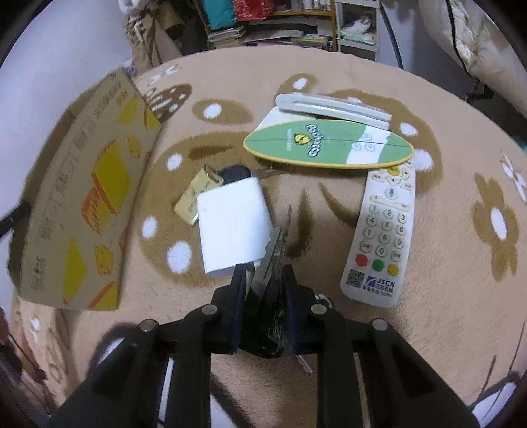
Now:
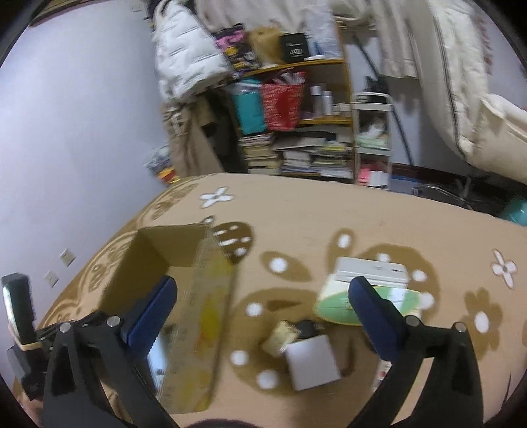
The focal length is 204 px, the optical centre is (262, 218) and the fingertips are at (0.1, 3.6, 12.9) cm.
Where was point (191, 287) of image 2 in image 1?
[82, 125]
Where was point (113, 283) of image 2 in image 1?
[34, 170]
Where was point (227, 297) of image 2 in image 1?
[148, 154]
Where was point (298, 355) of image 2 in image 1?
[209, 207]
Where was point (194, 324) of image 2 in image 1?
[82, 174]
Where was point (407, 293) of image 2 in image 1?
[390, 137]
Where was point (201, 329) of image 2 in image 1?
[96, 184]
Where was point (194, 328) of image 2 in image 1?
[84, 180]
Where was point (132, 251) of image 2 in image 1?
[58, 132]
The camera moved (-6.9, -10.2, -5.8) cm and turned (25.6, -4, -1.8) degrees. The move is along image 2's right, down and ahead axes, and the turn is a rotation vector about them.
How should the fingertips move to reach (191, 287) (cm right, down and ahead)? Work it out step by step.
Same point in image 1: (82, 125)
Lens distortion: too large to triangulate
Depth ~ 19.9 cm
Right of the camera ~ -7.6 cm
Down from the camera ~ 7.3 cm
From the fingertips = (right, down, depth) - fingertips = (-7.6, 7.3, 19.9) - (0.1, 3.6, 12.9) = (-7.7, 3.7, 7.0) cm
Would the fingertips close on that exact spot? no
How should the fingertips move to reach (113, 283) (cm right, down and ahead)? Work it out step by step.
Same point in image 1: (34, 170)
Lens distortion: too large to triangulate
Depth ~ 22.4 cm
Right of the camera ~ -21.5 cm
Down from the camera ~ 9.4 cm
From the fingertips = (right, down, depth) - fingertips = (-21.5, 9.4, 22.4) - (0.1, 3.6, 12.9) = (-21.6, 5.8, 9.5) cm
Would the fingertips close on that exact spot? no
